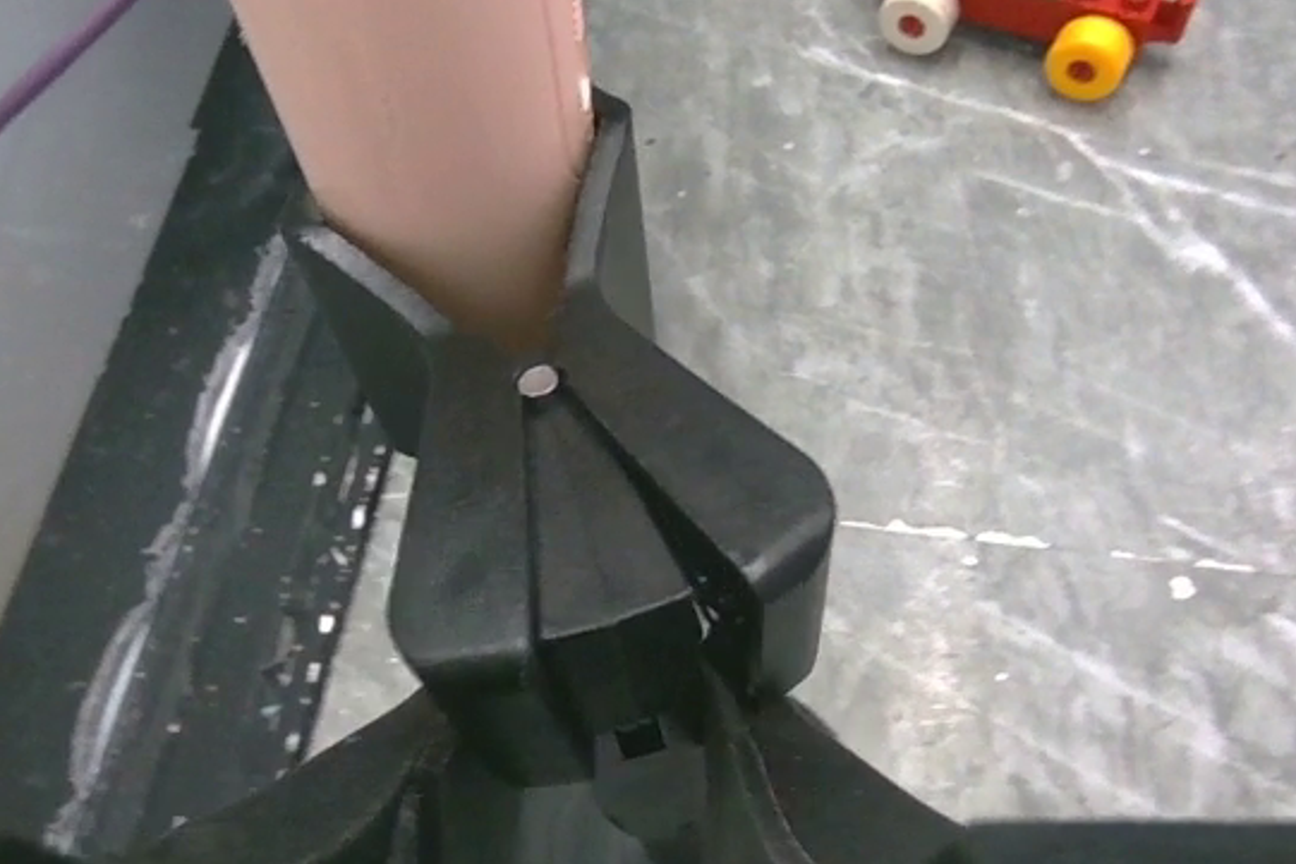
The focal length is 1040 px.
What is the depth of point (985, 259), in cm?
36.0
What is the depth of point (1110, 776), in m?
0.29
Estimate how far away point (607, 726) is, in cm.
11.3
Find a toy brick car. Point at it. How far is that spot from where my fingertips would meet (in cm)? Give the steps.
Where the fingertips would meet: at (608, 655), depth ≈ 14.9 cm
Toy brick car: at (1083, 3), depth ≈ 36.2 cm
Forward = object depth − fingertip depth = 36.2 − 14.9 = 21.3 cm
Right of the fingertips ≈ 15.9 cm
Down from the fingertips ≈ -20.2 cm
Total distance = √(forward² + right² + down²) = √(21.3² + 15.9² + (-20.2)²) = 33.4 cm
